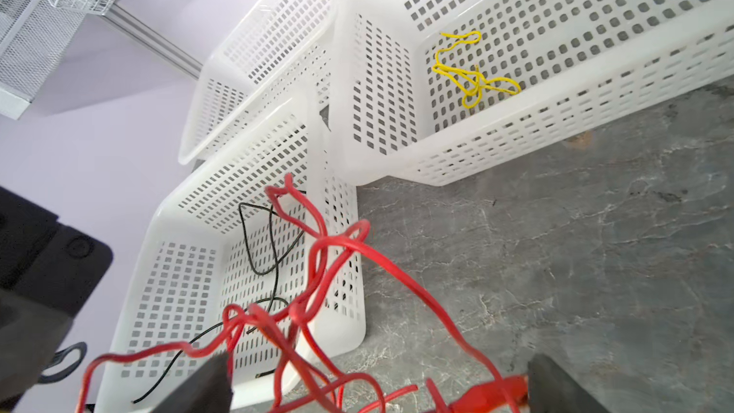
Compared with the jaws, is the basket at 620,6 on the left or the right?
right

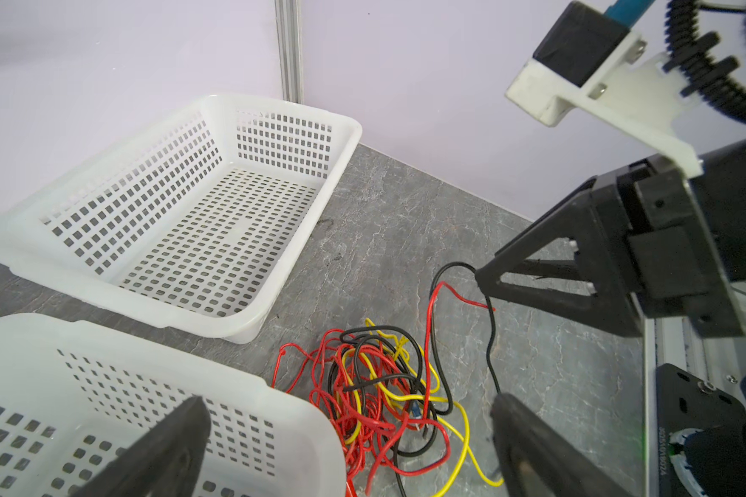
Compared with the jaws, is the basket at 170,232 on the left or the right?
left

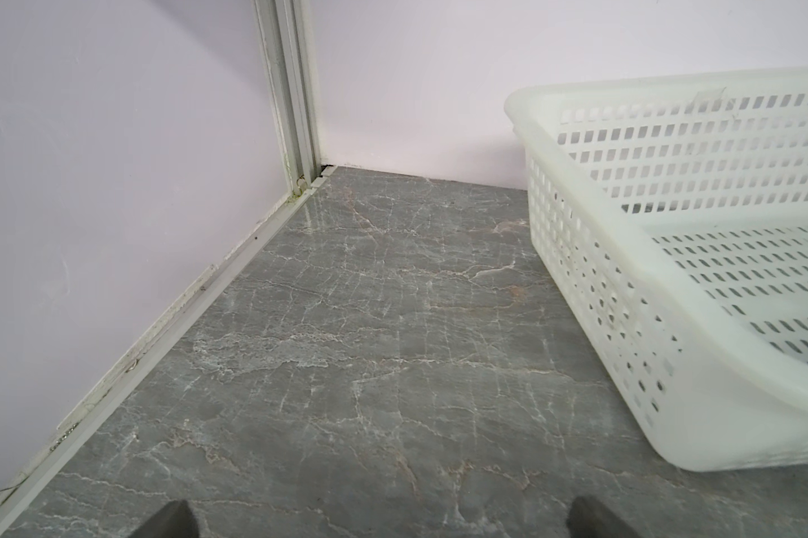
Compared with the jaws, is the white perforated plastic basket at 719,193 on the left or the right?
right

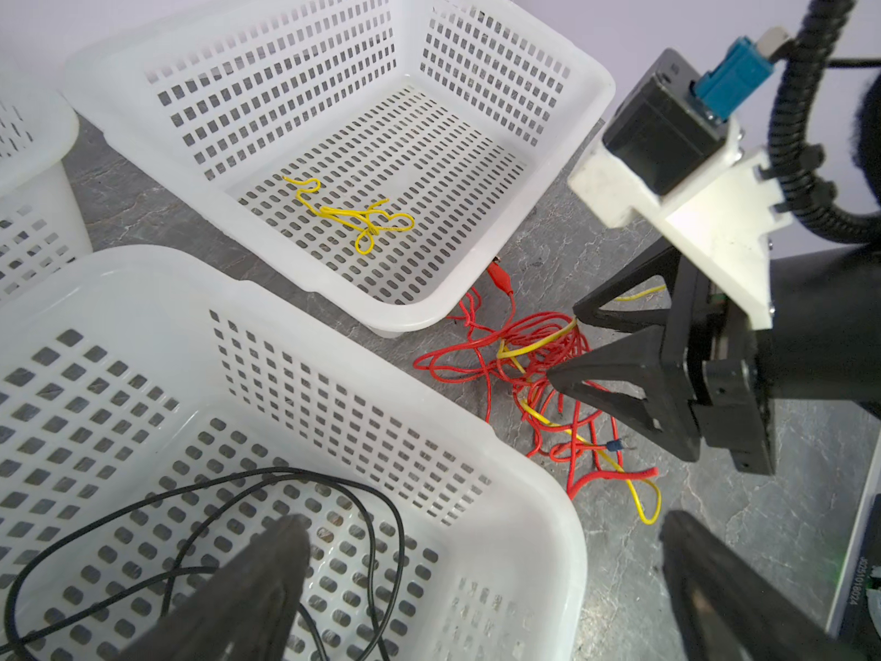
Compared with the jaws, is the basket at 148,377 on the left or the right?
left

